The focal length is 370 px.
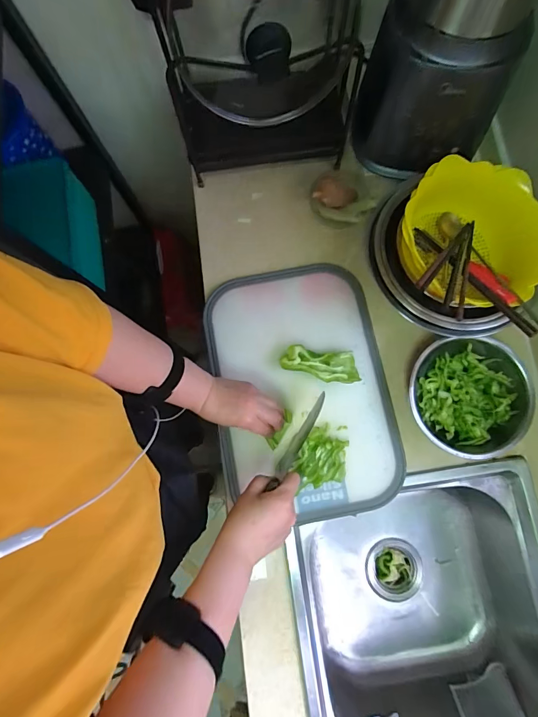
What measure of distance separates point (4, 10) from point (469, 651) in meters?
1.32

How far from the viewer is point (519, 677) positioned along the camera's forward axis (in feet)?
1.97

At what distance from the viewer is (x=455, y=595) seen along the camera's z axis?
2.336ft

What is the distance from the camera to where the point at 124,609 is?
0.30 m

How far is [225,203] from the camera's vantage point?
689 mm

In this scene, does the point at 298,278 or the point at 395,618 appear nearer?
the point at 298,278

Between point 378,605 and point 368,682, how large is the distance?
118 millimetres

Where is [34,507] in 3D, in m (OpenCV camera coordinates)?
(-0.156, 0.099, 0.254)

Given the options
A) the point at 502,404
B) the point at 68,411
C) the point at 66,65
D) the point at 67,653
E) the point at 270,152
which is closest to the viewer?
the point at 67,653

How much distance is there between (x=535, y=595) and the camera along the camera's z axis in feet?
1.93

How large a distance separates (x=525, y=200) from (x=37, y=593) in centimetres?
68.6

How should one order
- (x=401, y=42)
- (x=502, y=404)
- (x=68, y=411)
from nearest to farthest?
(x=68, y=411), (x=401, y=42), (x=502, y=404)

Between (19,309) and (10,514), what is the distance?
148 millimetres

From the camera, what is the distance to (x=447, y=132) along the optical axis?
51.2 cm

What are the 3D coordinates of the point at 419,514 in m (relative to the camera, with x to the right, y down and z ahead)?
(0.306, 0.315, 0.753)

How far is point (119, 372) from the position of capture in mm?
407

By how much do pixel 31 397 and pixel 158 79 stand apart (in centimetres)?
72.2

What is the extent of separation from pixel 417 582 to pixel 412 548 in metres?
0.06

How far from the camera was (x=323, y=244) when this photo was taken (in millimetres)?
649

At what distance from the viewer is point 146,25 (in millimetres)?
613

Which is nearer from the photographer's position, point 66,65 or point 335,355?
point 335,355

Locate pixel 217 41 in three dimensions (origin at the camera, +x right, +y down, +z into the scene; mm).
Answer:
(-85, -529, 604)

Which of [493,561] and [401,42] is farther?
[493,561]
